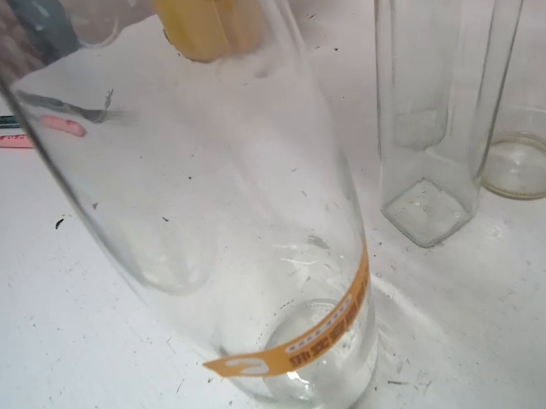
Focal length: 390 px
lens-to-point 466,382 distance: 0.196 meters
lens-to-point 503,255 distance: 0.239 meters
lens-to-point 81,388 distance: 0.252 meters
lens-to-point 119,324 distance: 0.277 meters
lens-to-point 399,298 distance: 0.238 meters
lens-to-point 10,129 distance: 0.485 meters
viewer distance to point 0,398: 0.262 meters
